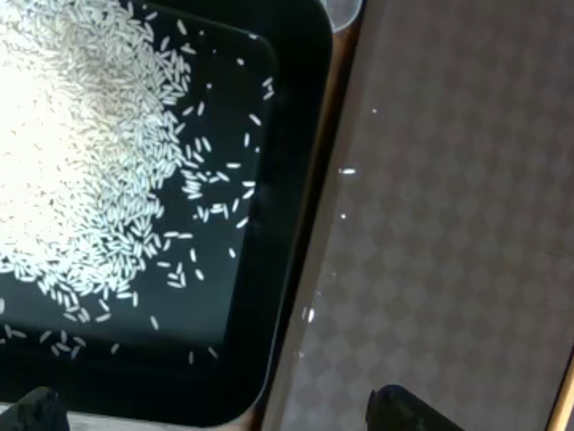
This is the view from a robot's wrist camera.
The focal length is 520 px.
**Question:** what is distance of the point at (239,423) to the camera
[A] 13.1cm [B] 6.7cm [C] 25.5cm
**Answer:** C

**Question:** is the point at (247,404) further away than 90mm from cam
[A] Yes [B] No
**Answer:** A

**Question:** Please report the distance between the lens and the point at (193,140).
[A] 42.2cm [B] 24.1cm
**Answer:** B

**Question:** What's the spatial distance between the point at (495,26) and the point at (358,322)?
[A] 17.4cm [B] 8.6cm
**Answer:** A

